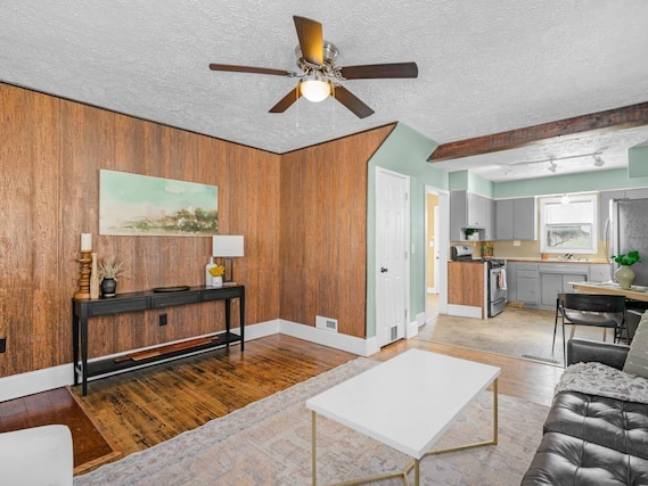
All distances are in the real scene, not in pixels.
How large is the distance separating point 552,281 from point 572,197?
5.74 ft

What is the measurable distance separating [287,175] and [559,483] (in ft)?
14.0

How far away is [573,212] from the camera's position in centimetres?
634

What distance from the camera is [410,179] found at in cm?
459

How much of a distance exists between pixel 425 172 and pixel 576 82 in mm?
2471

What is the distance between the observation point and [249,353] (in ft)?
12.8

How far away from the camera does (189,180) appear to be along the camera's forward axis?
3968mm

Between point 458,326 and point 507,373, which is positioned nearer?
point 507,373

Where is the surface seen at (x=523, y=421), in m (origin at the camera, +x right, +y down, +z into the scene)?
(1.43, 1.28, 2.32)

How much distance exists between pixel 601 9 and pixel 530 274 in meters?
5.35

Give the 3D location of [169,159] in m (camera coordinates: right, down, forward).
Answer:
(-1.74, -0.93, 3.81)

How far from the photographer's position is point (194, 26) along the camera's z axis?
2.04 m

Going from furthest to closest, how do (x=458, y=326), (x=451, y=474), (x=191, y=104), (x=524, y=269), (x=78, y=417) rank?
1. (x=524, y=269)
2. (x=458, y=326)
3. (x=191, y=104)
4. (x=78, y=417)
5. (x=451, y=474)

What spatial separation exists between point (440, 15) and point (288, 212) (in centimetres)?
321

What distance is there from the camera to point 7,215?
2866mm

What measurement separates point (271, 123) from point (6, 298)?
111 inches

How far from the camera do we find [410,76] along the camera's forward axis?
1955mm

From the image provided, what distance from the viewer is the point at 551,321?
5.18 meters

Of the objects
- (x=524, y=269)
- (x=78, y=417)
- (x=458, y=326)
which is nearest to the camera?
(x=78, y=417)

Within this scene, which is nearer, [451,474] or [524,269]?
[451,474]

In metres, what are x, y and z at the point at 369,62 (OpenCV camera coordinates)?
(0.33, -1.30, 2.37)

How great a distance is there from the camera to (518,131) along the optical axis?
382 cm

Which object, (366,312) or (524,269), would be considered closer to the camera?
(366,312)
